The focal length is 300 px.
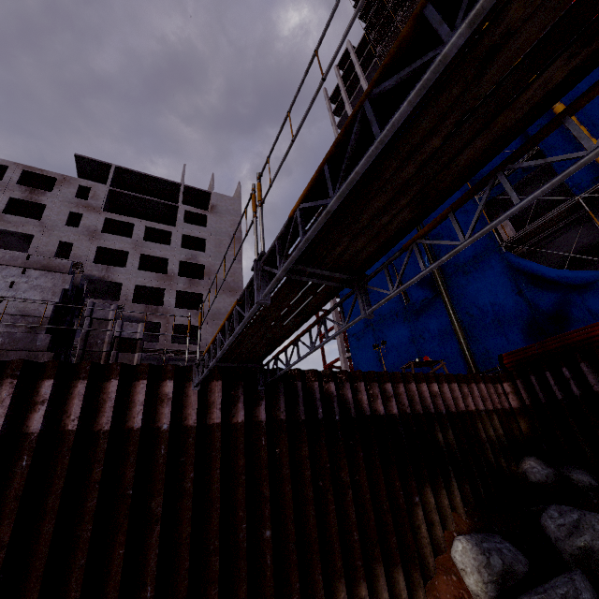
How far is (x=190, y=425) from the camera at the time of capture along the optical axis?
6016 millimetres

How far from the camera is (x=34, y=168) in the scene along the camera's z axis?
3198cm

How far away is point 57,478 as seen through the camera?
15.8 feet

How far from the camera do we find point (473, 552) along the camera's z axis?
6.46 metres

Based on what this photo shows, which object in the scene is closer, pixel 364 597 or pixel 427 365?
pixel 364 597

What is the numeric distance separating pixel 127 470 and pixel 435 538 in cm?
726

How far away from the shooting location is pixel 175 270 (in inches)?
1331

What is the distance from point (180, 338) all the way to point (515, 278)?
1295 inches

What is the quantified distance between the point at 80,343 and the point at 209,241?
3348 cm

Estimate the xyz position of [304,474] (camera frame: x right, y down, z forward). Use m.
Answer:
(0.11, 3.86, 6.59)

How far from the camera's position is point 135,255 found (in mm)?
32500

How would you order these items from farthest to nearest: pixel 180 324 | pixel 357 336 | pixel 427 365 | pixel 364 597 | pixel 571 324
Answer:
pixel 180 324, pixel 357 336, pixel 571 324, pixel 427 365, pixel 364 597

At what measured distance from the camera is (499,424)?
10.2m

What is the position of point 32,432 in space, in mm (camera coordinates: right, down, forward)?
(-4391, 2192, 4922)

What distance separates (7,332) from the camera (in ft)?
19.5

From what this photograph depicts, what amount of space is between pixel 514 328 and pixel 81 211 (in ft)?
132

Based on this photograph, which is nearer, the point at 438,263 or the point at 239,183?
the point at 438,263

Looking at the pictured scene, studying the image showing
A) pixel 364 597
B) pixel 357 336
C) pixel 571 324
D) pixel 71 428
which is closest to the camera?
pixel 71 428

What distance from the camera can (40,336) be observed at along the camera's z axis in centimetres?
616

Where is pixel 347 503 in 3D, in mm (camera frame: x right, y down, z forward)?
(1081, 4567, 6719)

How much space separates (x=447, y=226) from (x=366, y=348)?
40.7 ft

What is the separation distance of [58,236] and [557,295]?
4033 centimetres

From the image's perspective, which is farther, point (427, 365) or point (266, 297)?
point (427, 365)
